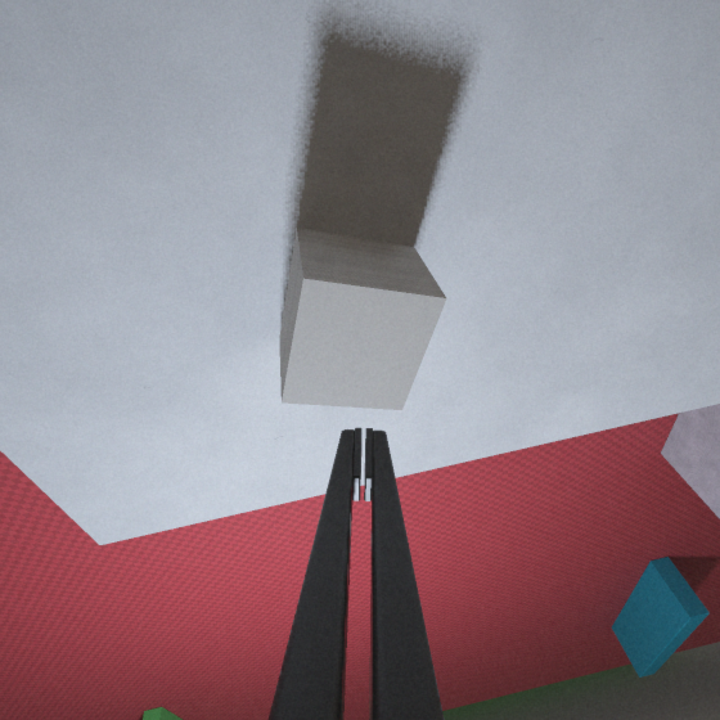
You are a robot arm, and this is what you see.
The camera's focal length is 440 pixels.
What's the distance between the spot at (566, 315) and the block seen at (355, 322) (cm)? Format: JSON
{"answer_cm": 14.1}
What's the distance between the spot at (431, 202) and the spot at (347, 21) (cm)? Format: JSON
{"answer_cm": 7.2}
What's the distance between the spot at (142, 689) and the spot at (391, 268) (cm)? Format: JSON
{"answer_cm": 275.7}
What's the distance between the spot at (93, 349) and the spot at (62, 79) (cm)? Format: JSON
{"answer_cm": 11.2}
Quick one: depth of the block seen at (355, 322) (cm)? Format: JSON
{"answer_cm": 16.5}
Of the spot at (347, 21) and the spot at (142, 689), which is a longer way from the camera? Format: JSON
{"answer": "spot at (142, 689)"}
